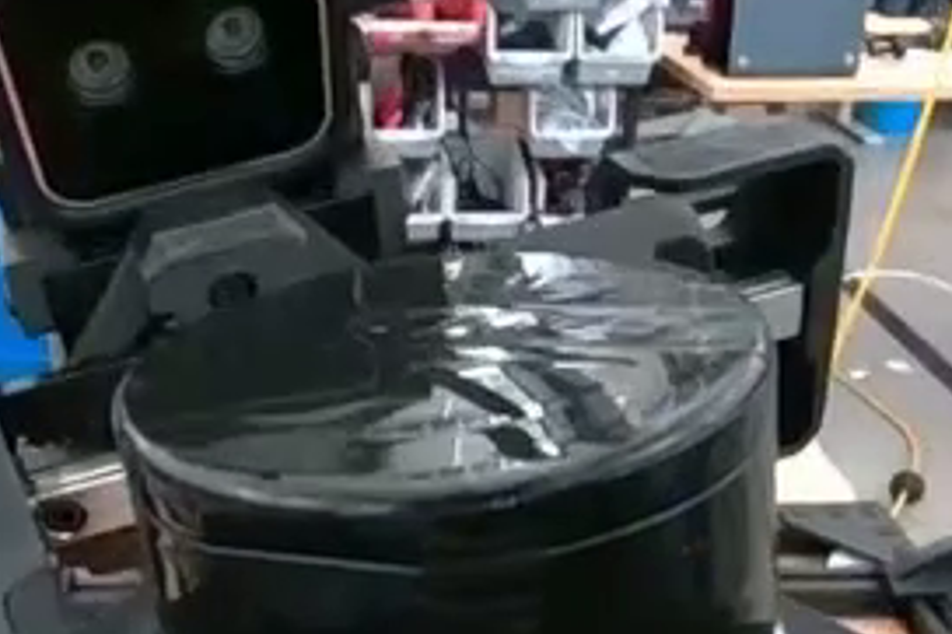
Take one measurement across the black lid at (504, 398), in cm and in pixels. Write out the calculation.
Actual size ≈ 4.2 cm
Edges: (129, 457), (769, 358)
Apparent size = √((769 − 129)² + (457 − 358)²) = 648 px
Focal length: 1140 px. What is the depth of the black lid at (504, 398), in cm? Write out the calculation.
Distance = focal length × actual size / apparent size = 1140 × 4.2 / 648 = 7.4 cm
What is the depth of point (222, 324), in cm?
9.2
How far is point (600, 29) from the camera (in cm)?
197.2
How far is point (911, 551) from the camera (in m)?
0.58
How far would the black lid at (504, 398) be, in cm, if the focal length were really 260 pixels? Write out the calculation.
Distance = focal length × actual size / apparent size = 260 × 4.2 / 648 = 1.7 cm
